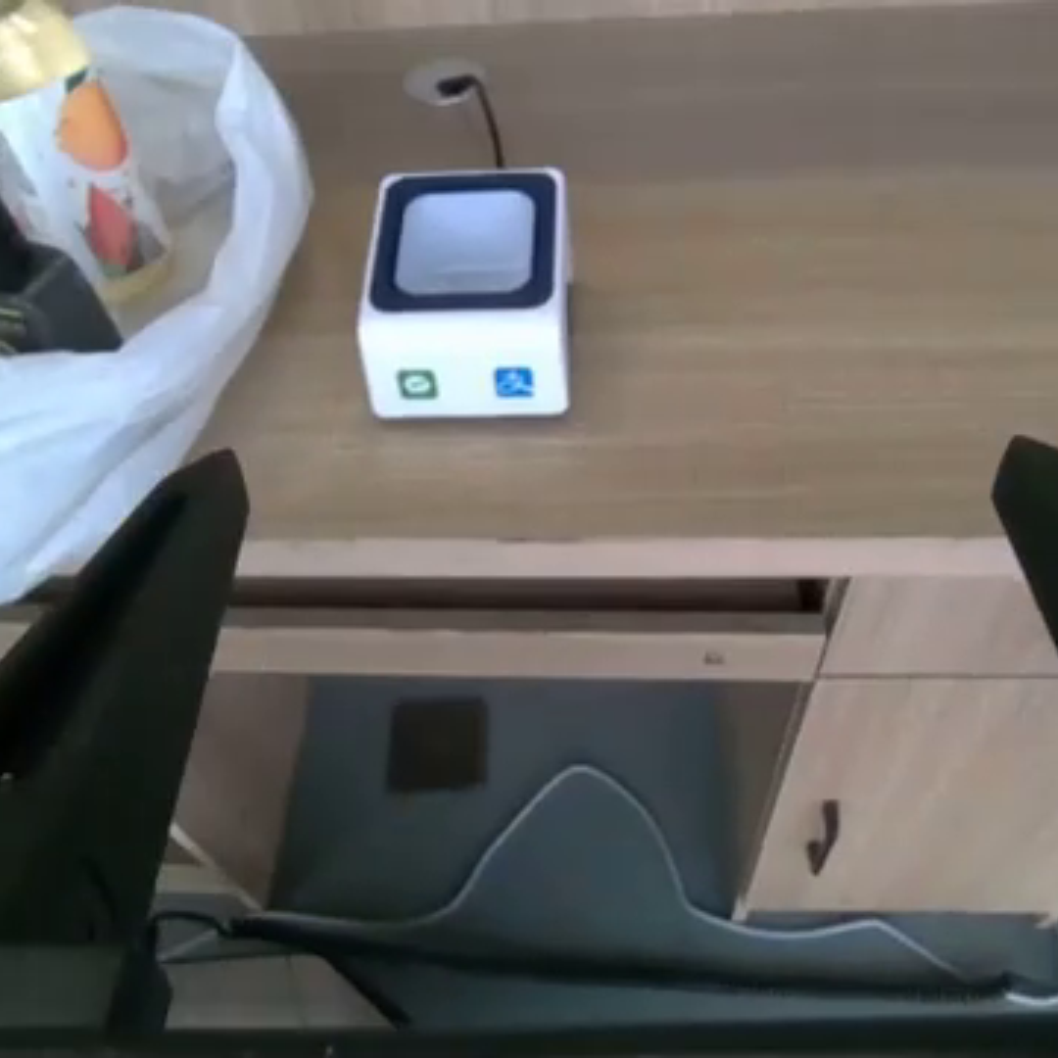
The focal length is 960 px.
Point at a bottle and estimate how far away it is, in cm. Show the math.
Position in the image: (19, 60)
Edges: (16, 160), (113, 112)
Size in pixels = sqrt((113 - 16)^2 + (160 - 112)^2) = 108 px
Actual size ≈ 5.4 cm
Distance from the camera = focal length * actual size / size in pixels = 960 * 5.4 / 108 = 48.0 cm
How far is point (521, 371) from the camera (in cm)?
45.4
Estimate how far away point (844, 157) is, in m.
0.590
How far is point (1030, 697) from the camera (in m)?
0.613
